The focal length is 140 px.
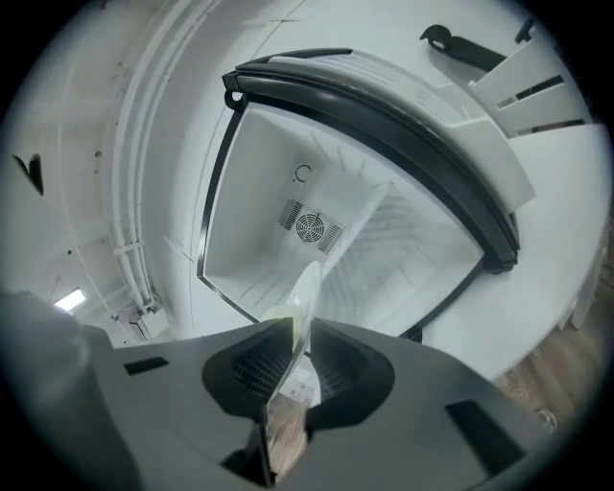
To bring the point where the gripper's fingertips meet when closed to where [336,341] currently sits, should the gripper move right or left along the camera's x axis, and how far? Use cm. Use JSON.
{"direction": "right", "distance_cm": 2.7}

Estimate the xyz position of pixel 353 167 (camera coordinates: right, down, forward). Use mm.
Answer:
(87, -138, 226)

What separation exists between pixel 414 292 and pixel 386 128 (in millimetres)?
267

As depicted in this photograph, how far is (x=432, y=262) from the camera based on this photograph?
22.1 centimetres

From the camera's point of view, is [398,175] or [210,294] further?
[210,294]

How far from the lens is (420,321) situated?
0.19 m

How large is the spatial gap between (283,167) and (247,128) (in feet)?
0.52

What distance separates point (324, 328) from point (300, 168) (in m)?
0.38

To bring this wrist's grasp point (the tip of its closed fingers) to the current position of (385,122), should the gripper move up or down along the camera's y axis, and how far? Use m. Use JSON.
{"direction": "up", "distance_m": 0.167}

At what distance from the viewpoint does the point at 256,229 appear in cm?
41.6

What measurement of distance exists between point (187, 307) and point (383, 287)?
2.74 m

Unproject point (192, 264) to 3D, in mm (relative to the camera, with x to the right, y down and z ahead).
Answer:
(-1271, 201, 1424)

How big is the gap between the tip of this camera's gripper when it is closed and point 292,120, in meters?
0.22

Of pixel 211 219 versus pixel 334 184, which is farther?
pixel 334 184

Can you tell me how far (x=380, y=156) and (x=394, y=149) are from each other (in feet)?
0.08

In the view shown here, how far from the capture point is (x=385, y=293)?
316 millimetres

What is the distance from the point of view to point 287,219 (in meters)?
0.42

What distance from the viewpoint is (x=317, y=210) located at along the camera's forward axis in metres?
0.39

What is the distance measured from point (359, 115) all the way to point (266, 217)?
359mm

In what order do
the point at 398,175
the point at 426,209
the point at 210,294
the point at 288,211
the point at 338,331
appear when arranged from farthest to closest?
the point at 210,294, the point at 288,211, the point at 426,209, the point at 398,175, the point at 338,331

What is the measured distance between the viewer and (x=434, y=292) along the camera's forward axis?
185mm

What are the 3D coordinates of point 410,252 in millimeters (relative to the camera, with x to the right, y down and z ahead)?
(262, 15, 308)

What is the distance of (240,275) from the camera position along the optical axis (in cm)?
37.2

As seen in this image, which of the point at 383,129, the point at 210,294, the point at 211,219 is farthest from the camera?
the point at 210,294

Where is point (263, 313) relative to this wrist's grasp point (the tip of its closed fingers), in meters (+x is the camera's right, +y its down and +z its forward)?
(-0.087, 0.104, 0.213)

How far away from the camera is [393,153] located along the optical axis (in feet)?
0.40

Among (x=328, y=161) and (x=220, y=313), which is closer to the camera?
(x=328, y=161)
